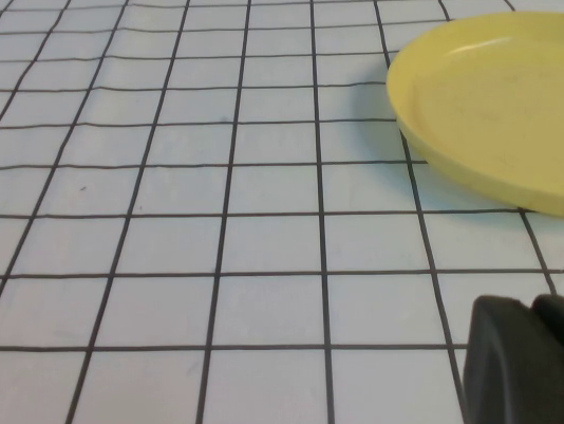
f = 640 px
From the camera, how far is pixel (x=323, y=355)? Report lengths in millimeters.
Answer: approximately 248mm
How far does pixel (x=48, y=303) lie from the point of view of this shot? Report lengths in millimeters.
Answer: approximately 274mm
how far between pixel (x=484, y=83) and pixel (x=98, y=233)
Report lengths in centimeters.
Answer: approximately 24cm
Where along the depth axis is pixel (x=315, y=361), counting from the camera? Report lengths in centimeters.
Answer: approximately 25cm
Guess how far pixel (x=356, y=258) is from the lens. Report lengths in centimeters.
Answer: approximately 28cm
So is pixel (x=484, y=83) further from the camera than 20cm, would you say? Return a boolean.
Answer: true
